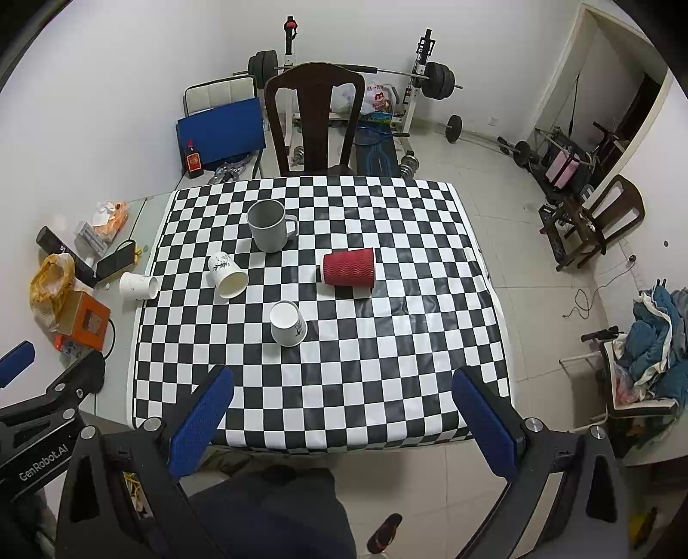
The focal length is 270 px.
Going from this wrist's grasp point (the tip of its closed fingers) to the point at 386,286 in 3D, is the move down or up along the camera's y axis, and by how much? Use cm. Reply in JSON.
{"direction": "up", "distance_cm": 5.0}

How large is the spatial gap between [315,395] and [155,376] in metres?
0.37

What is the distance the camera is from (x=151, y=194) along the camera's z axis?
90.3 cm

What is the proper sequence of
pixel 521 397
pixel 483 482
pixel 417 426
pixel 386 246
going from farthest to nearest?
pixel 521 397 > pixel 483 482 > pixel 386 246 > pixel 417 426

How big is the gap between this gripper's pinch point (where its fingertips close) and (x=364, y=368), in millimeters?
411

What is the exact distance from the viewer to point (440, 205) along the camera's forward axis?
73.5 cm

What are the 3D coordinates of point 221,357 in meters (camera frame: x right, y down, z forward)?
(-0.255, 0.138, 0.506)

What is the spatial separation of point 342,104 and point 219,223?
1829 mm

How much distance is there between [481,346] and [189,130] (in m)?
1.53

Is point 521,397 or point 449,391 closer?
point 449,391

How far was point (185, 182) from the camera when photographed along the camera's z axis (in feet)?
3.73

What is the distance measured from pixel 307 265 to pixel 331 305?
4.49 inches

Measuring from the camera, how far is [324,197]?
0.71 m

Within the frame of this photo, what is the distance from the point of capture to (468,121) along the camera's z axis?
212.2 cm

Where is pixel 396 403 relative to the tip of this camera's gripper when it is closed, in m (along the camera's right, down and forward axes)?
(0.108, 0.187, 0.363)

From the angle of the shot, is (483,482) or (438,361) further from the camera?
(483,482)

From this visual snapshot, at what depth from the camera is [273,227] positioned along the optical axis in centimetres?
53.6

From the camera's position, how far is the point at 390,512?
0.92 meters

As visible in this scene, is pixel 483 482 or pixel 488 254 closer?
pixel 483 482

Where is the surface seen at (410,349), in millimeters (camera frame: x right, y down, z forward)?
(145, 122, 543)

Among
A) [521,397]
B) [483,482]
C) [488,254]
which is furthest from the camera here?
[488,254]

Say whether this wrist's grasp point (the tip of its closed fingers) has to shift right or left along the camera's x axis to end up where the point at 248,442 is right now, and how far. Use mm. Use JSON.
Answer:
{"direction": "left", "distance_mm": 185}

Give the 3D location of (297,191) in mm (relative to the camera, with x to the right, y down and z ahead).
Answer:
(-127, -285, 714)

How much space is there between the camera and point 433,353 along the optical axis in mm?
542

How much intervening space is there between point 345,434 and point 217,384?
43.3 cm

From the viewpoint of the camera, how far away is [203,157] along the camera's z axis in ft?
3.70

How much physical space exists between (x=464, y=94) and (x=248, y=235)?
2.56 metres
